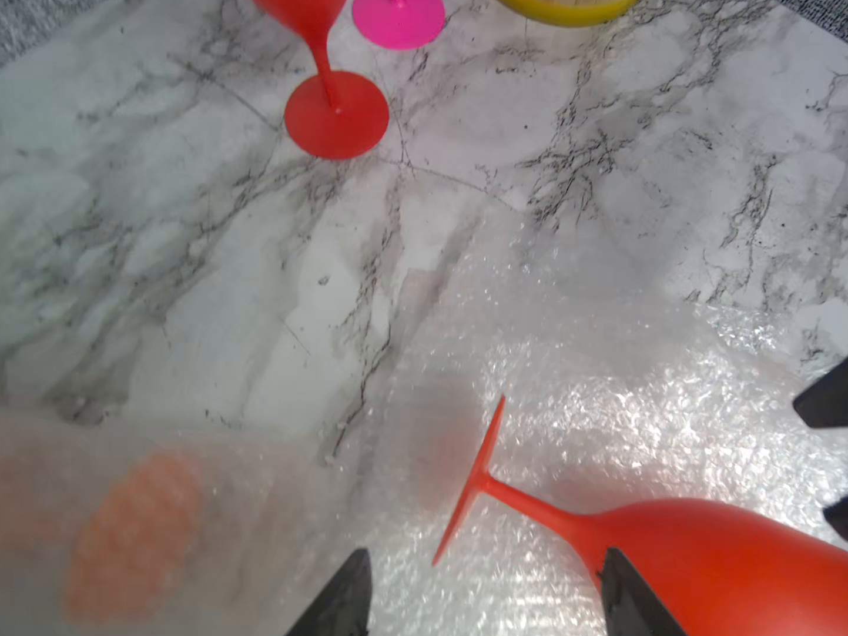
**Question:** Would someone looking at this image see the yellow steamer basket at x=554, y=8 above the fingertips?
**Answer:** yes

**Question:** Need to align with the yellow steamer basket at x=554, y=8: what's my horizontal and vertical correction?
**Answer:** right: 6.0 cm, up: 17.0 cm

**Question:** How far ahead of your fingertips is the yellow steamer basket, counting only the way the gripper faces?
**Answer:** 32.7 cm

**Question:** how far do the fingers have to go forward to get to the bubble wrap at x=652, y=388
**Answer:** 14.7 cm

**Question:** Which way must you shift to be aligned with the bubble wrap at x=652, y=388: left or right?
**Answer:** right

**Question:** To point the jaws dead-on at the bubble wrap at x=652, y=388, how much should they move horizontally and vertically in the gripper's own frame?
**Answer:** right: 10.9 cm, down: 4.6 cm

